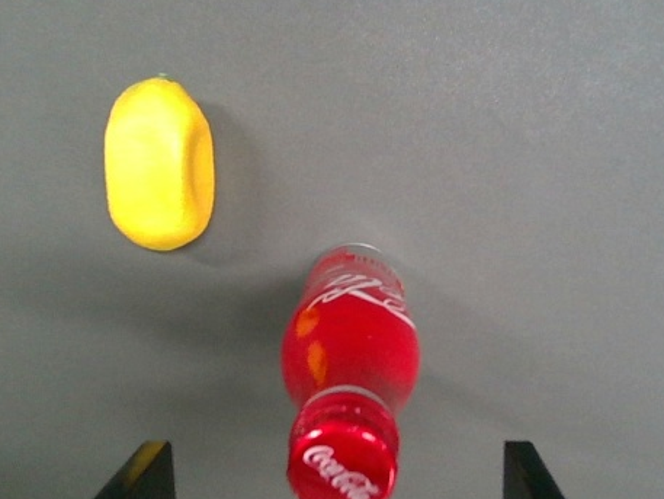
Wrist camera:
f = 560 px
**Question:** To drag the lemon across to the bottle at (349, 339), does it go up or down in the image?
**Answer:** down

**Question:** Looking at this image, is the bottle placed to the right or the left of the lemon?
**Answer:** right

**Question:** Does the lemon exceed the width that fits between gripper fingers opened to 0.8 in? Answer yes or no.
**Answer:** yes

